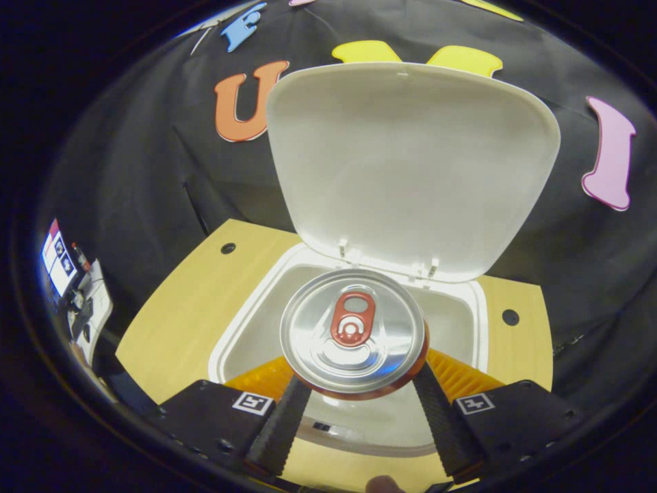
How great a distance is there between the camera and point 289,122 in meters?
0.126

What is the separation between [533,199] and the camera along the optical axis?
0.285 ft

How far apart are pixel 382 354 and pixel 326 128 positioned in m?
0.149

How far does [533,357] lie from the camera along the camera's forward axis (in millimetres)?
267

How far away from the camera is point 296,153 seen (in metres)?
0.146

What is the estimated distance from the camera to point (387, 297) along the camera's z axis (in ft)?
0.326

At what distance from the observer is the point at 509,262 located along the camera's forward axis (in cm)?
42.1

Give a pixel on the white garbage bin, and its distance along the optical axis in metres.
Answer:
[247,322], 0.162 metres

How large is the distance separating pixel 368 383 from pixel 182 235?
1.080 m

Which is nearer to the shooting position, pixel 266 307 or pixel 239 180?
pixel 266 307

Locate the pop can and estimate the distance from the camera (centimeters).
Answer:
(353,331), 9.1 centimeters

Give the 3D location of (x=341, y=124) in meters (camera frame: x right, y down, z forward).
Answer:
(0.005, -0.086, 0.117)

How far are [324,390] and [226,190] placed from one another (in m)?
0.818

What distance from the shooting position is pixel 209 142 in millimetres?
615

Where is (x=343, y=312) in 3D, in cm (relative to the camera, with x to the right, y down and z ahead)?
(0.6, 3.5, 9.8)

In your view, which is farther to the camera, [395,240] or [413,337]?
[395,240]

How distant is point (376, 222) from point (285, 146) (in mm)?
97

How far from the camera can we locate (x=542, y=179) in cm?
7.4

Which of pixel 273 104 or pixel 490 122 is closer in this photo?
pixel 490 122
